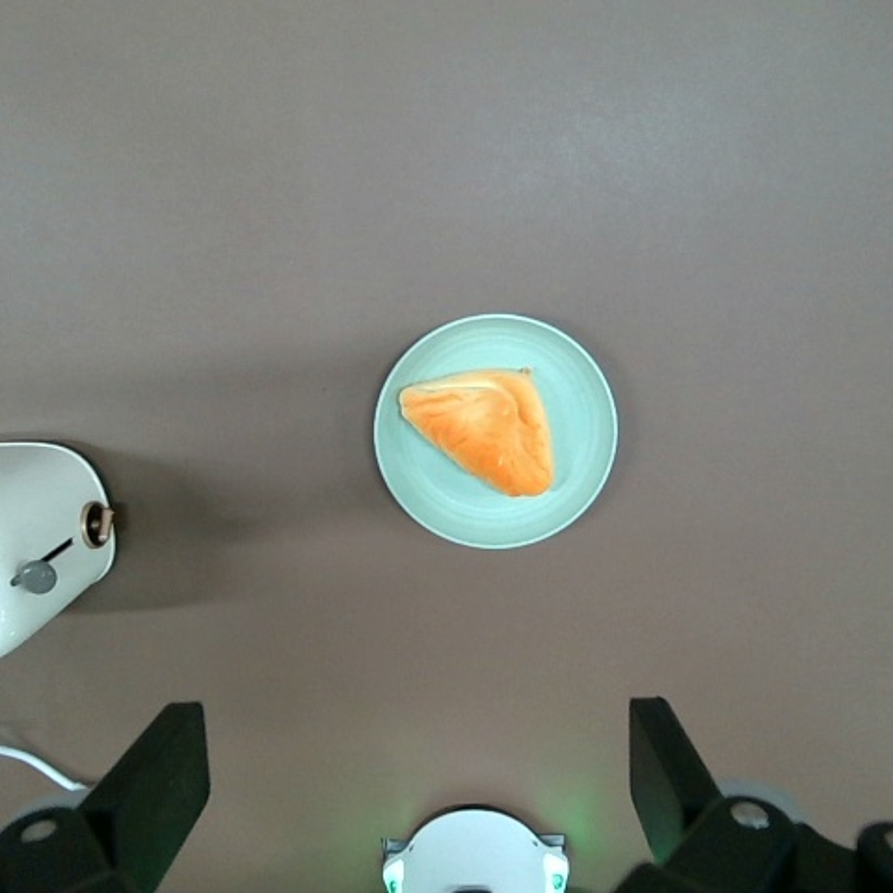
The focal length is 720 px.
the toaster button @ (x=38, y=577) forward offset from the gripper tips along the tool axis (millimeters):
328
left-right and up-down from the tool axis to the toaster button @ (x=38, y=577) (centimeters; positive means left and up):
29, -8
